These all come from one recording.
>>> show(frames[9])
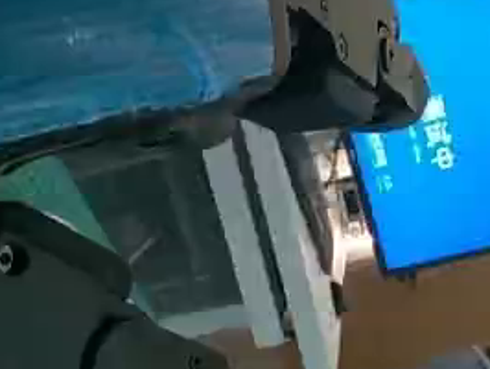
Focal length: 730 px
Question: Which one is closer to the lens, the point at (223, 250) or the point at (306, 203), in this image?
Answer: The point at (306, 203).

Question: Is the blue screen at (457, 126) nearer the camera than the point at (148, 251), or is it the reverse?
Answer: The blue screen at (457, 126).

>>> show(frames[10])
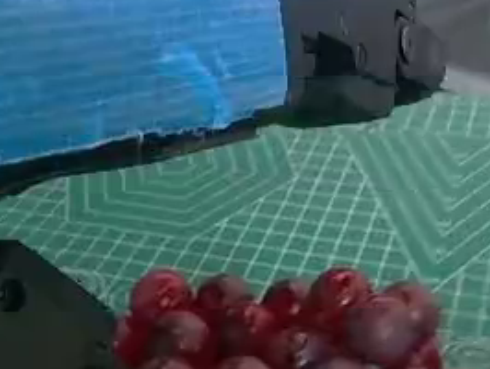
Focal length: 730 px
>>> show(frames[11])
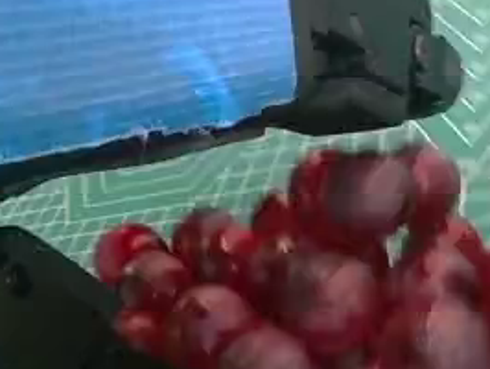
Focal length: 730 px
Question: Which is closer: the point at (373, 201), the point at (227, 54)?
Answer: The point at (227, 54).

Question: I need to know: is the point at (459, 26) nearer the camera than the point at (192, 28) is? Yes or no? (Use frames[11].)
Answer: No.

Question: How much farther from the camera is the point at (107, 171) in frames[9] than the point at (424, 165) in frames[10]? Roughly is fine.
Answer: 1.5 meters.

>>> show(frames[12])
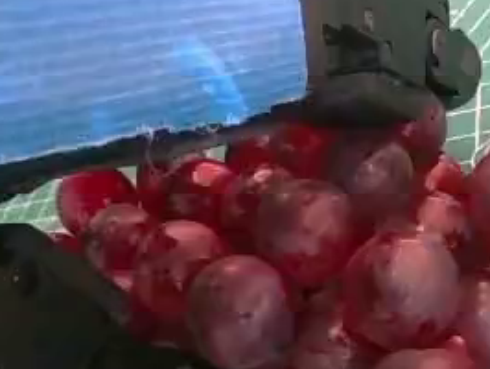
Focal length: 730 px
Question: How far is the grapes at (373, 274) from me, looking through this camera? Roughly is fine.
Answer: ~0.1 meters.

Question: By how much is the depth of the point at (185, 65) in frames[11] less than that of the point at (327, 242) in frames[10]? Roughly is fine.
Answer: 0.2 meters.

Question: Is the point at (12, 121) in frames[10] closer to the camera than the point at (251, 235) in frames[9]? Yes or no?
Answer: Yes.

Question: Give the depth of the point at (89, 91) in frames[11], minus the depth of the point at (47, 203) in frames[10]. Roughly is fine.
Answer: -0.3 meters.

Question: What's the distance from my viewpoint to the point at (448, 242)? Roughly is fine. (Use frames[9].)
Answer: ~1.6 meters.

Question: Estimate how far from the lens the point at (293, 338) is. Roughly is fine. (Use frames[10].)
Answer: ~0.2 meters.

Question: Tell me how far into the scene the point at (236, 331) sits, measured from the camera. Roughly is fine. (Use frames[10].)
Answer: ~0.2 meters.

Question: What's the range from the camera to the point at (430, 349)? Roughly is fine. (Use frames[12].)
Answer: ~0.1 meters.

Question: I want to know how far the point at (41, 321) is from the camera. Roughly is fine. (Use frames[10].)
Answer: ~0.1 meters.

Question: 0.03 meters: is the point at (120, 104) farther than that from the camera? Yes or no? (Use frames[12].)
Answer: Yes.

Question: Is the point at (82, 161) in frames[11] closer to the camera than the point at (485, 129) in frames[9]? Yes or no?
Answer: Yes.

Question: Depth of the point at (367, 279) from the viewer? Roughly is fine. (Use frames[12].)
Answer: ~0.1 meters.

